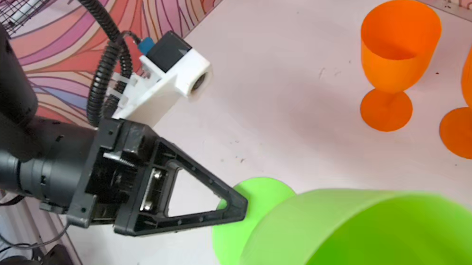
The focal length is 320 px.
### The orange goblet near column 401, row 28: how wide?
73 mm.

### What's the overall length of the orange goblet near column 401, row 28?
186 mm.

